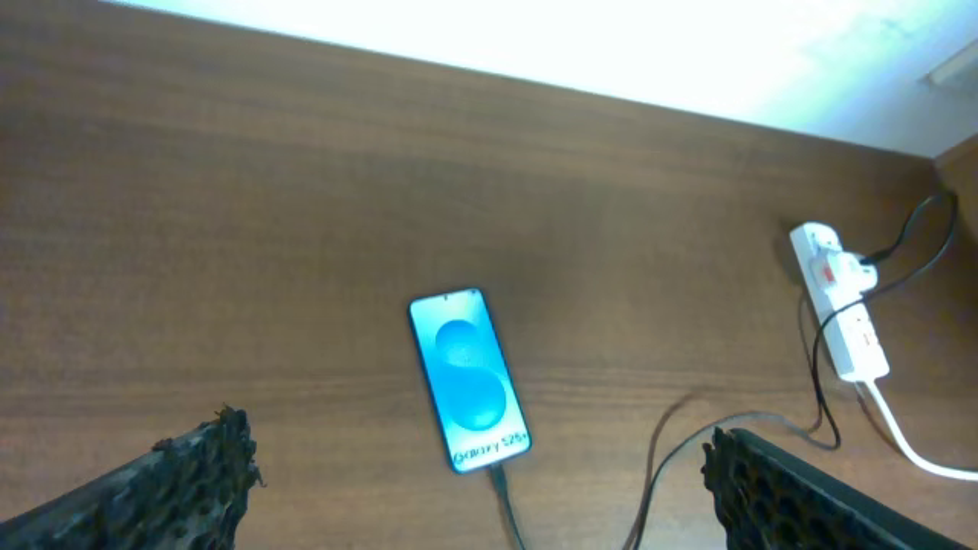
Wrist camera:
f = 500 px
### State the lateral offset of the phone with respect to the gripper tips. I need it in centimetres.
left by 1.8

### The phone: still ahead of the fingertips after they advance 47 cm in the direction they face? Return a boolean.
False

